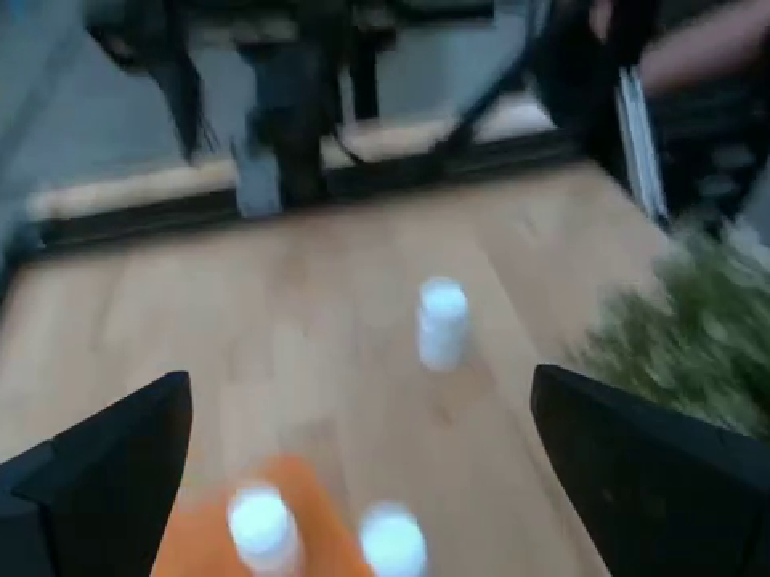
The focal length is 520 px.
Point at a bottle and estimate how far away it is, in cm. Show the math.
Position in the image: (262, 521)
Edge pixels: (234, 542), (296, 524)
Apparent size = √((296 − 234)² + (542 − 524)²) = 65 px
True size ≈ 3.9 cm
Distance = focal length × true size ÷ apparent size = 520 × 3.9 ÷ 65 = 31.2 cm
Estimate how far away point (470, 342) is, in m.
0.466
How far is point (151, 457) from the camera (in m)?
0.084
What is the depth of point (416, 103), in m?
2.244
